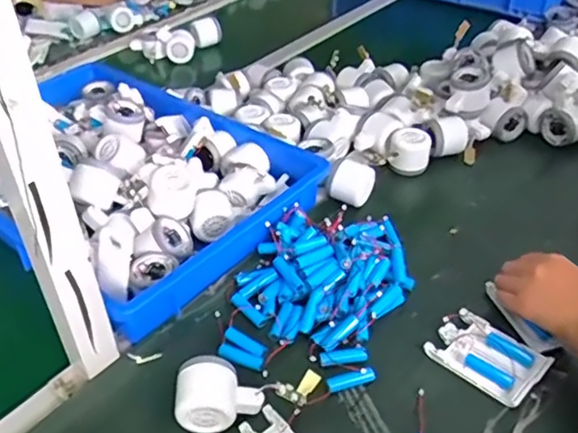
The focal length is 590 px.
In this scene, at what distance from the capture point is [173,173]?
748 millimetres

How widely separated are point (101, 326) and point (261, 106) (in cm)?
53.6

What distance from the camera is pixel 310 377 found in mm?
638

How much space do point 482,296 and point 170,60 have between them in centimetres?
89.8

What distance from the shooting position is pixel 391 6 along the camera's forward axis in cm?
154.0

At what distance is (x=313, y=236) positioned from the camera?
0.751 metres

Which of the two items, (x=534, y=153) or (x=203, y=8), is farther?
(x=203, y=8)

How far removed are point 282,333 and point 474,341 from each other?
0.209 metres

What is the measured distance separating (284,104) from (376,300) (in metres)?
0.464

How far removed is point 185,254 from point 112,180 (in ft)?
0.474

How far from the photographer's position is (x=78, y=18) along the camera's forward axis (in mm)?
1427

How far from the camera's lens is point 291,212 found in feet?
2.537

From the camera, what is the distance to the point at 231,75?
3.535ft

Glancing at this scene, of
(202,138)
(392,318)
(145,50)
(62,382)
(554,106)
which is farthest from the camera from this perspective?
(145,50)

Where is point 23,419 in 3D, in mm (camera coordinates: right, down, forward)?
(-267, 205, 580)

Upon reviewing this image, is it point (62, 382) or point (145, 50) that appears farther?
point (145, 50)

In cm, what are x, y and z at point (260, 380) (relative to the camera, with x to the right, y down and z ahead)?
(-3.0, 17.2, 62.0)

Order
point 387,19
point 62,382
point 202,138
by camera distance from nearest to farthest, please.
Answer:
point 62,382 < point 202,138 < point 387,19

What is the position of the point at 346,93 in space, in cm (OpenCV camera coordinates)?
(10.2, -22.0, 106.0)

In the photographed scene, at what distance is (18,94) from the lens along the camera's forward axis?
0.420 meters

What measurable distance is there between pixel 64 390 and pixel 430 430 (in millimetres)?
376

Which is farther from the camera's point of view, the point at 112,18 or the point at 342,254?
the point at 112,18

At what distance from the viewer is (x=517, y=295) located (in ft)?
2.116
